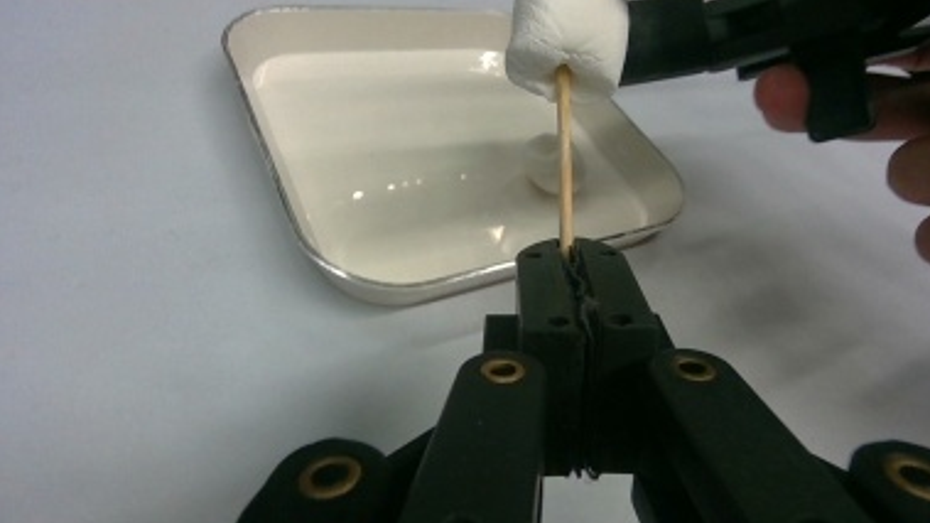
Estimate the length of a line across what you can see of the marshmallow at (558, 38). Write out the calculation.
Actual size ≈ 3.2 cm
Edges: (511, 38), (626, 38)
Size in pixels = 626 - 511 = 115 px
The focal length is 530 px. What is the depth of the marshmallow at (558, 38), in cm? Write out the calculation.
Depth = focal length × actual size / size in pixels = 530 × 3.2 / 115 = 14.7 cm
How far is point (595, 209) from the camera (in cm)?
21.9
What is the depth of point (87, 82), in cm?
19.0
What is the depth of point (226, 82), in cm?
21.0
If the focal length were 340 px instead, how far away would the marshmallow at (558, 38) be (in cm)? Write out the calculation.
Depth = focal length × actual size / size in pixels = 340 × 3.2 / 115 = 9.5 cm
